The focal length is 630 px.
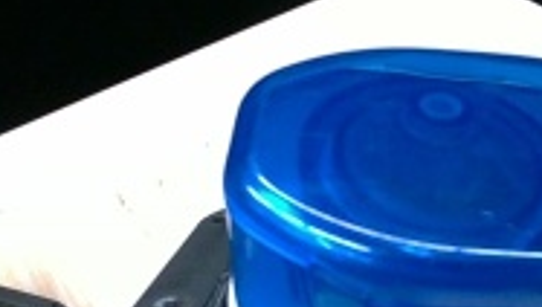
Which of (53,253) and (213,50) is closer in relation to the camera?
(53,253)

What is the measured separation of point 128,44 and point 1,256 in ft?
2.181

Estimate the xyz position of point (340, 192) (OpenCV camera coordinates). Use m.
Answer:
(0.007, 0.004, 0.065)

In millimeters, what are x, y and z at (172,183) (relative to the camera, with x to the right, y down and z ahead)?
(-57, 19, 391)

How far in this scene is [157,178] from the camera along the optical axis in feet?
1.300

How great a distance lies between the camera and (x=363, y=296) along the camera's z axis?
0.201 ft

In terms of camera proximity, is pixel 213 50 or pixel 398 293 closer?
pixel 398 293

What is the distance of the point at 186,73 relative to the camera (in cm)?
47.4

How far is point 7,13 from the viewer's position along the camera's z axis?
35.33 inches

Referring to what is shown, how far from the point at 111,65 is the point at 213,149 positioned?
638 millimetres

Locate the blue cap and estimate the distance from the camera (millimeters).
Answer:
[459,233], 60 millimeters

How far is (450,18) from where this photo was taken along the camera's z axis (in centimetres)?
47.1

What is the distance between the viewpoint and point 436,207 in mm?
63

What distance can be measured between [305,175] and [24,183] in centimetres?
37.9

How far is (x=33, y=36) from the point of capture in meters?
0.928

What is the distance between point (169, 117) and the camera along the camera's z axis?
43.9cm

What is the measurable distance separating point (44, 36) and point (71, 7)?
0.053 meters
